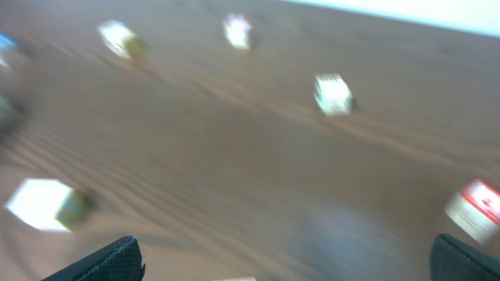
[request] How far forward is the white soccer-ball block at 47,203, measured from the fingertips along where the gripper points, in cm? Answer in a sentence.
[reply] I'd say 12.7 cm.
[request] Estimate the left/right move needed to align the gripper with the white soccer-ball block at 47,203. (Unit: cm) Tell me briefly.
[reply] From here, 19.2 cm to the left.
